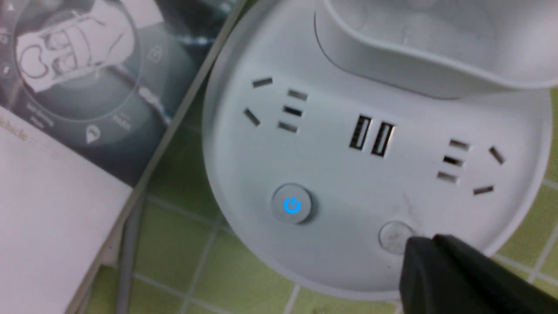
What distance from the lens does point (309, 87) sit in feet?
0.493

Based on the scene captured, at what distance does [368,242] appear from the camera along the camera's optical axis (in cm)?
15.6

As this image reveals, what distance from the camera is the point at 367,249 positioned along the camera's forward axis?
15.6cm

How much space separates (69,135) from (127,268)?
0.077m

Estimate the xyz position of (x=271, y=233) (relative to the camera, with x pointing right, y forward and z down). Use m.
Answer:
(-0.006, 0.159, 0.028)

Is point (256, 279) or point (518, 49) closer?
point (518, 49)

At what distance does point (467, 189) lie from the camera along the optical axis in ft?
0.496

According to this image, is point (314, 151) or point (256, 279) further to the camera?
point (256, 279)

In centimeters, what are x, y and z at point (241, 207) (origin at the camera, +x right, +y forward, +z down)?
(-1.8, 15.9, 1.7)

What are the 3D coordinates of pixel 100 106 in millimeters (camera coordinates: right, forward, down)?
(-70, 149, -22)

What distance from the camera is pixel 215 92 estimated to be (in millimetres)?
155

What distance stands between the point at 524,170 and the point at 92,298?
0.677 ft

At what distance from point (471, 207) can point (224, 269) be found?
0.379ft

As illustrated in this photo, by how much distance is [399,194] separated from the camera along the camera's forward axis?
0.153 metres

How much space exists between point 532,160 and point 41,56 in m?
0.189

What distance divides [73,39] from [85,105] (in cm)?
2.5

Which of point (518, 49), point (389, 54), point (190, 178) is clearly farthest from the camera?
point (190, 178)

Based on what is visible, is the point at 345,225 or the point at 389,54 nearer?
the point at 389,54

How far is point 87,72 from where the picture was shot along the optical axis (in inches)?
5.84

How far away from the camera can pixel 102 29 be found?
0.147 metres

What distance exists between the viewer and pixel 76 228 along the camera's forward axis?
0.506ft

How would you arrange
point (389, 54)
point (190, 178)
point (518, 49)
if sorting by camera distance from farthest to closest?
point (190, 178), point (518, 49), point (389, 54)

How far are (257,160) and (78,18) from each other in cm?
8.4
